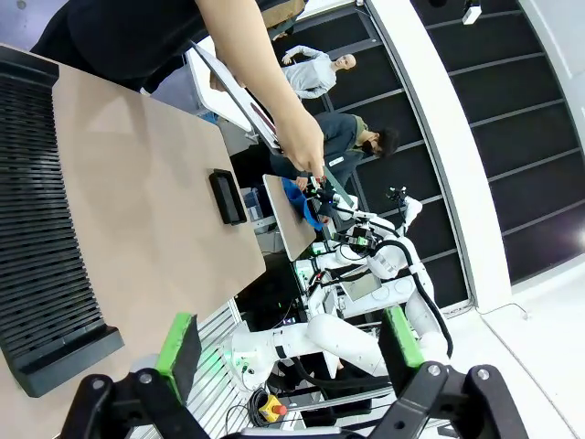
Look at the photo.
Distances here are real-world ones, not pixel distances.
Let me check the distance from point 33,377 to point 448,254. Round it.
~5.3 m

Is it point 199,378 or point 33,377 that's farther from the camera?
point 199,378

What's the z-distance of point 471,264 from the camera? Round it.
~4.3 m

